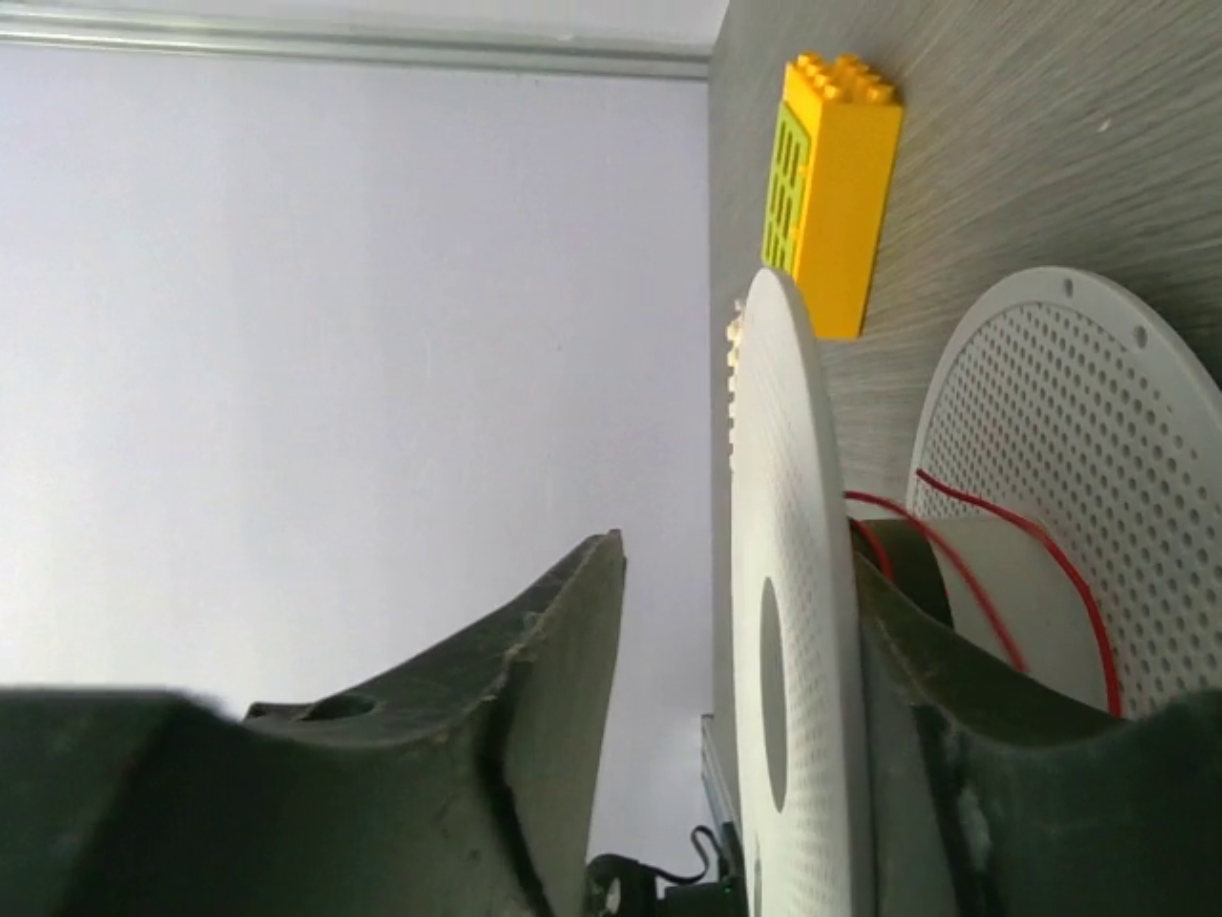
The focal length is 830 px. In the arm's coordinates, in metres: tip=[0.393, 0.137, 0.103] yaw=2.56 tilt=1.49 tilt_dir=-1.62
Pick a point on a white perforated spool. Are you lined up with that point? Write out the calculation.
White perforated spool: at (1077, 428)
Where the gripper would land if lowered straight down: (1101, 558)
Gap right in the image ≈ -0.004 m
Gap up in the image ≈ 0.026 m
Image right, in the arm's axes = (cos(yaw), sin(yaw)) = (cos(2.56), sin(2.56)) = (-0.836, 0.549)
Image up, in the arm's axes = (-sin(yaw), cos(yaw)) = (-0.549, -0.836)
Move = gap right × image right + gap up × image up = -0.004 × (-0.836, 0.549) + 0.026 × (-0.549, -0.836) = (-0.011, -0.024) m
New position = tip + move = (0.393, 0.137) + (-0.011, -0.024) = (0.382, 0.113) m
Length of the move = √((-0.011)² + (-0.024)²) = 0.026 m
Lined up (within 0.02 m)? 0.026 ≥ 0.02, so no
